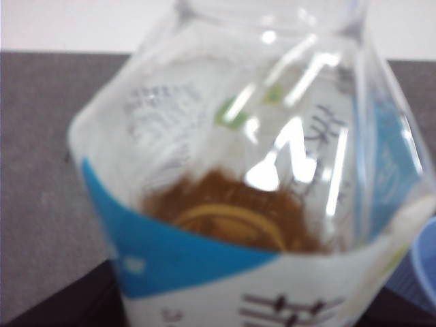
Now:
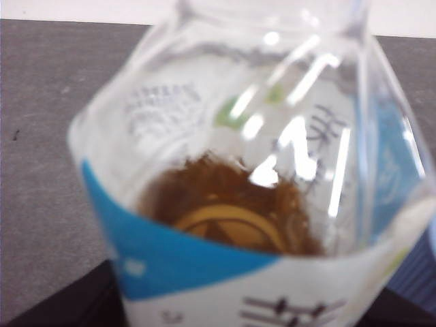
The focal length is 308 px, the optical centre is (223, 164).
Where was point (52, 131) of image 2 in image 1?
hidden
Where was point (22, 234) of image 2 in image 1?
[80, 243]
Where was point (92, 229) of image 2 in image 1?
hidden
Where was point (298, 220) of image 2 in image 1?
moved
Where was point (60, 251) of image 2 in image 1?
hidden
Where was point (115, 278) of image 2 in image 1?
on the gripper
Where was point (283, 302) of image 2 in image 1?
on the gripper
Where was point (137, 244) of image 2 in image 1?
on the gripper
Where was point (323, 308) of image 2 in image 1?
on the gripper
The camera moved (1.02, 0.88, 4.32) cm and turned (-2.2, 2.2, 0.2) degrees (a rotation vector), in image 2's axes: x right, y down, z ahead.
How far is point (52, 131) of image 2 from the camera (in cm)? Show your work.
In image 1: hidden, so can't triangulate
Estimated depth ~ 30.5 cm
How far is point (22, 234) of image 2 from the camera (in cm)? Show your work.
In image 1: (80, 243)
Lens distortion: small
Corrected for the turn = (80, 243) rotated by (2.2, -2.2, -0.2) degrees = (67, 232)
Shift in x = 67 - 22 = 45 px
Pixels from centre = 67 - 223 = -156 px
Depth = (focal length * move right - pixels from centre * move ahead) / shift = (308 * 1.02 - (-156) * 4.32) / 45 = (314.16 - (-673.92)) / 45 = 988.08 / 45 = 22.0 cm
